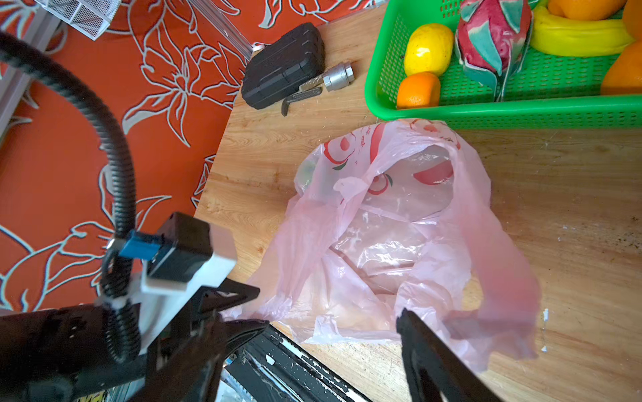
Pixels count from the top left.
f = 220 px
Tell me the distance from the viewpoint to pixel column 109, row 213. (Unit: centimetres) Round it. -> Maybe 61 cm.
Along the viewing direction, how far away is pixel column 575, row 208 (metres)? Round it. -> 0.26 m or so.
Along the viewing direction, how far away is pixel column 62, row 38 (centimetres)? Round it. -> About 51 cm from the camera.
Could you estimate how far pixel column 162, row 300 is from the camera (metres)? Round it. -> 0.16 m from the camera.
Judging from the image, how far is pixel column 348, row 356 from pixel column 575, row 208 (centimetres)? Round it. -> Around 35 cm, point to point.
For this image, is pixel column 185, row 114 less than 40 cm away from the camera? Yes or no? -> no
